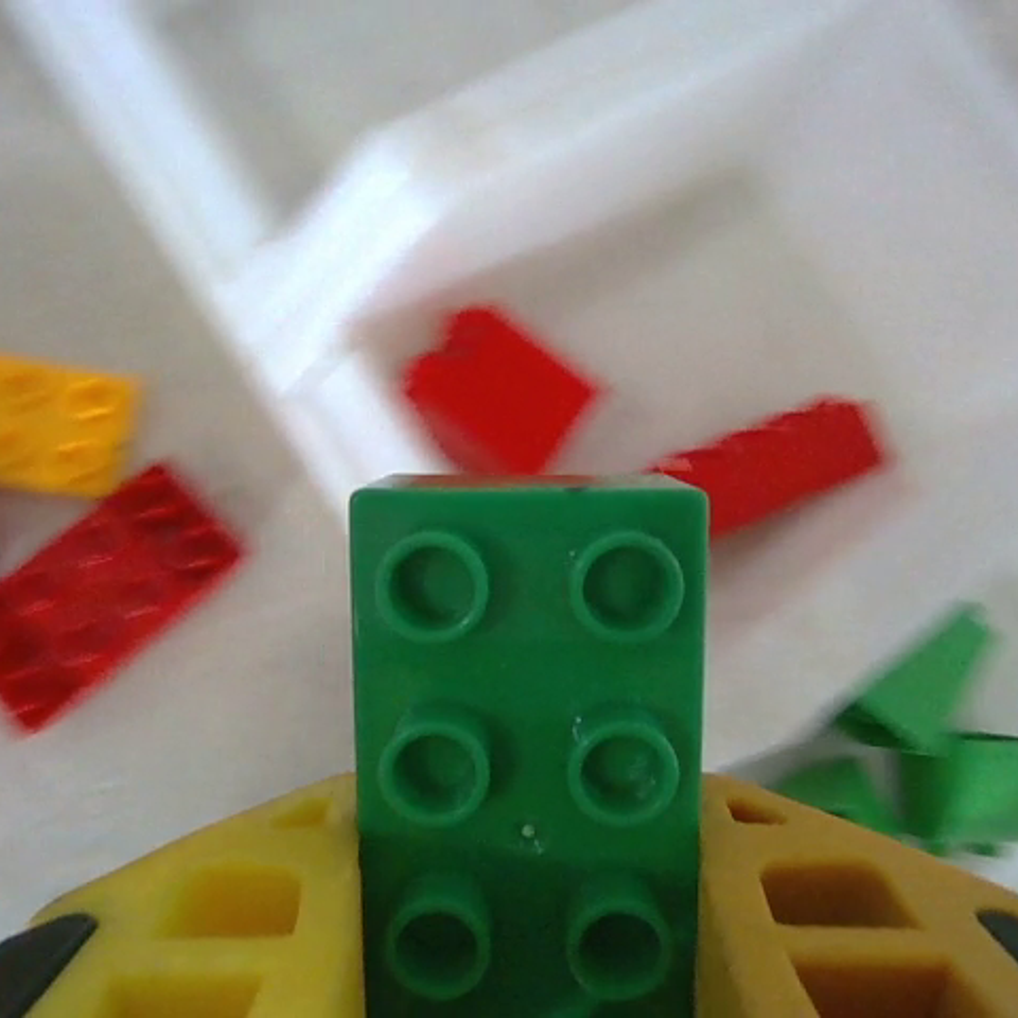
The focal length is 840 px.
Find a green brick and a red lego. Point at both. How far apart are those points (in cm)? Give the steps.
Green brick: at (531, 613), depth ≈ 6.8 cm
Red lego: at (45, 630), depth ≈ 18.6 cm
Gap across the image ≈ 10.9 cm
Depth gap = 18.6 - 6.8 = 11.8 cm
Distance = √(gap across the image² + depth gap²) = √(10.9² + 11.8²) = 16.1 cm
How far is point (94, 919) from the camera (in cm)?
6.1
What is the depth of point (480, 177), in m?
0.164
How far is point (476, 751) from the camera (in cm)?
6.7
